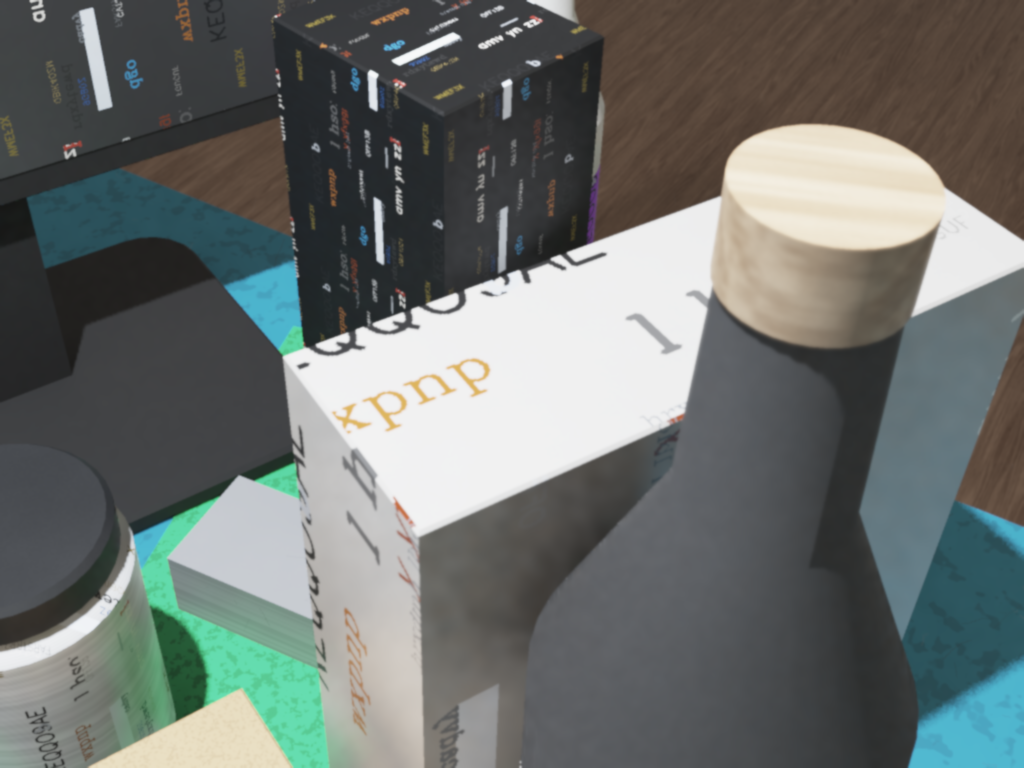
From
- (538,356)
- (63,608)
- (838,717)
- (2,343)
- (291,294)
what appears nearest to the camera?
(838,717)

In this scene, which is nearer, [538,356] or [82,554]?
[538,356]

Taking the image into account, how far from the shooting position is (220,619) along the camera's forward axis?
1.613ft

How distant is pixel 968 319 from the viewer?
324 millimetres

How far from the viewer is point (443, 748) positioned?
30.9 centimetres

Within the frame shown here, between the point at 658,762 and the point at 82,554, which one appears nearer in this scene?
the point at 658,762

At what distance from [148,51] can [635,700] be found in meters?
0.357

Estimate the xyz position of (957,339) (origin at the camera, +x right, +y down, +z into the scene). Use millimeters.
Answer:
(108, -11, 327)

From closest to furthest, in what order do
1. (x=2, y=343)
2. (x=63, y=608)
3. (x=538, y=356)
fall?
(x=538, y=356)
(x=63, y=608)
(x=2, y=343)

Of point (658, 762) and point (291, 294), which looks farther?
point (291, 294)

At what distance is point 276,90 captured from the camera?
0.543 meters

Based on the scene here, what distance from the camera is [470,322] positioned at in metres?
0.301

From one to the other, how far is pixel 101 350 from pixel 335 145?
0.227 metres

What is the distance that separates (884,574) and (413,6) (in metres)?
0.220

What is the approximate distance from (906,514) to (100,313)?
0.385m

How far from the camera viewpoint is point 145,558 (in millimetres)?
519

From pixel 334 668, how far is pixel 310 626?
0.118m

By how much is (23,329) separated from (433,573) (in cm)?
34.5

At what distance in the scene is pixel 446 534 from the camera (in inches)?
10.21

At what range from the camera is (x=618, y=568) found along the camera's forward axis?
23.8cm

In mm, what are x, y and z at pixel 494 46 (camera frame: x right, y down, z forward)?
(-5, -99, 394)

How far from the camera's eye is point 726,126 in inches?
94.57

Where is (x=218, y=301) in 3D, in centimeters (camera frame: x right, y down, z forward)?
(-13.5, -3.8, 61.8)
